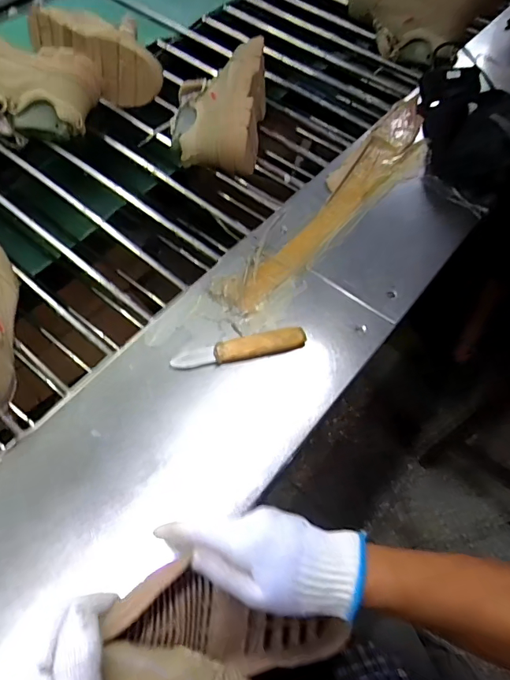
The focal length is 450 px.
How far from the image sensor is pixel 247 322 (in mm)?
570

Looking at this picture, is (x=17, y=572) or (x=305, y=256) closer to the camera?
(x=17, y=572)

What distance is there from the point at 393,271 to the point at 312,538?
14.77 inches

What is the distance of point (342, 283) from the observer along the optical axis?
615 millimetres

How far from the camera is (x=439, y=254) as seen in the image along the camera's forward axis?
2.073 feet

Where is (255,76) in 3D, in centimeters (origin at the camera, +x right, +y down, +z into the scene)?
(0.1, -42.6, 73.8)

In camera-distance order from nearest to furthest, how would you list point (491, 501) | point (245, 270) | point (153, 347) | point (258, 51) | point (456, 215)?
point (153, 347) < point (245, 270) < point (456, 215) < point (258, 51) < point (491, 501)

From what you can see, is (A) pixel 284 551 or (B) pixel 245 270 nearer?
(A) pixel 284 551

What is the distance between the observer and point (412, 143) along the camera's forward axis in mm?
762

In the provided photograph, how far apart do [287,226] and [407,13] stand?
58.4cm

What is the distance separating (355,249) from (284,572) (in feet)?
1.44

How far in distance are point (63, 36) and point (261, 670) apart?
101.3 cm

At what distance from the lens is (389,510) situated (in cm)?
117.5

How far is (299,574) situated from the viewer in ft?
1.21

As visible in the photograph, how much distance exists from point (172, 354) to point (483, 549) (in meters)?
1.05

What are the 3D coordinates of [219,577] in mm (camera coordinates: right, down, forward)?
(-30, 197, 368)

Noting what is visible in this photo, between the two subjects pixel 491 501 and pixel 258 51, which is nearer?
pixel 258 51

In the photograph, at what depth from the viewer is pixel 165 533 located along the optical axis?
38.1 centimetres

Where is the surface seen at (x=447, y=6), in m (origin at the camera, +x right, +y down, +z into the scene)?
(0.349, -0.605, 0.847)

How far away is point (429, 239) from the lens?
2.111 ft

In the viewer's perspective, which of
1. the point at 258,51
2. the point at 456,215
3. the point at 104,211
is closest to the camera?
the point at 456,215

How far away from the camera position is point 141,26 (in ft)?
3.10

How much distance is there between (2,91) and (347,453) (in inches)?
43.69
